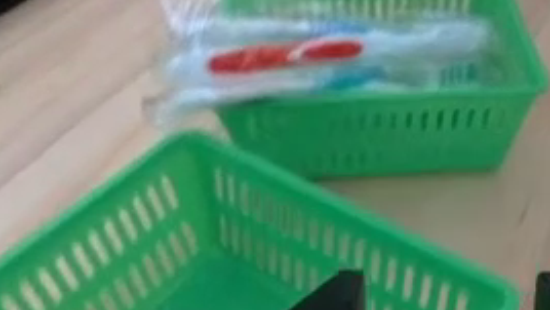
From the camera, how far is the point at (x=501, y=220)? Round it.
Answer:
Approximately 0.29 m.
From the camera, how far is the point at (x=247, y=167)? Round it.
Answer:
Approximately 0.26 m.
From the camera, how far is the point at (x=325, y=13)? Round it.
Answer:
Approximately 0.36 m.
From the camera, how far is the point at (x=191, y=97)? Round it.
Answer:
Approximately 0.27 m.
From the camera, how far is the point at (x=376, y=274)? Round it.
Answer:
Approximately 0.24 m.
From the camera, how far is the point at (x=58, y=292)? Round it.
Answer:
Approximately 0.25 m.
